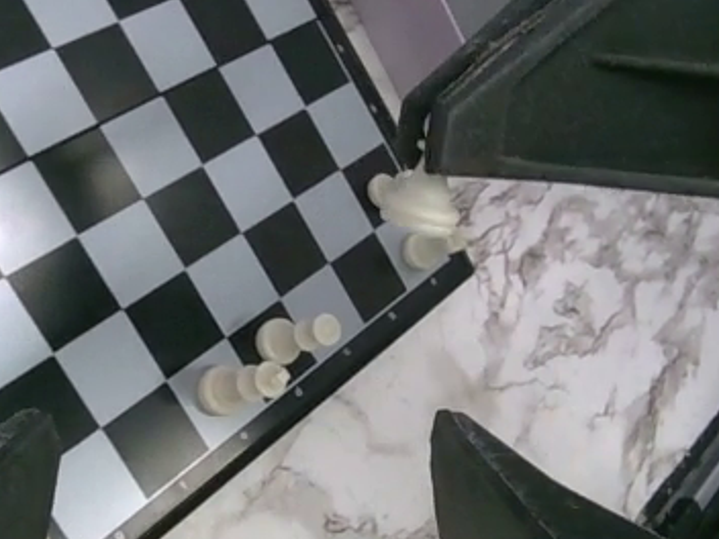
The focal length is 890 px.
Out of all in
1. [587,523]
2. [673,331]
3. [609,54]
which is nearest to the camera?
[587,523]

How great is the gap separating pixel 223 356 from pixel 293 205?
7.5 cm

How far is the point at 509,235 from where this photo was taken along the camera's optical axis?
0.487 meters

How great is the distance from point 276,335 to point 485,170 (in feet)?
0.646

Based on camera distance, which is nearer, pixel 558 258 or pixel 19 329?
pixel 19 329

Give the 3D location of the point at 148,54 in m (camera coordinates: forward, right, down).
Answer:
(0.351, -0.085, -0.086)

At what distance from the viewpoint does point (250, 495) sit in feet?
1.176

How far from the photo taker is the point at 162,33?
0.358 metres

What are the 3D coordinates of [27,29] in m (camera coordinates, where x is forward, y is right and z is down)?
(0.322, -0.123, -0.089)

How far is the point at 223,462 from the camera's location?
1.101 feet

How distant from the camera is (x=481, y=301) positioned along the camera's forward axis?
1.521 ft

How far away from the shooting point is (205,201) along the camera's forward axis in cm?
35.5

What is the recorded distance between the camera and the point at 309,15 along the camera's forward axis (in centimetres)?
40.9

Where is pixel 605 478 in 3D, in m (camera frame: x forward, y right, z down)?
(0.495, 0.135, 0.116)

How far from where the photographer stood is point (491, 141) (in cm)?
16.9

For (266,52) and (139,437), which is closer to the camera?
(139,437)

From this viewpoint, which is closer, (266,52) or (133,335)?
(133,335)

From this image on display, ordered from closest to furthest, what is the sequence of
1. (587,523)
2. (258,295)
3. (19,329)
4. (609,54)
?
(587,523) → (609,54) → (19,329) → (258,295)

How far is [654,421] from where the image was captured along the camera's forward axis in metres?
0.532

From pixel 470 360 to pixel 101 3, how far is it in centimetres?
24.1

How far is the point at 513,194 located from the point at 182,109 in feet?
0.689

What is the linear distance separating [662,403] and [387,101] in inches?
9.93
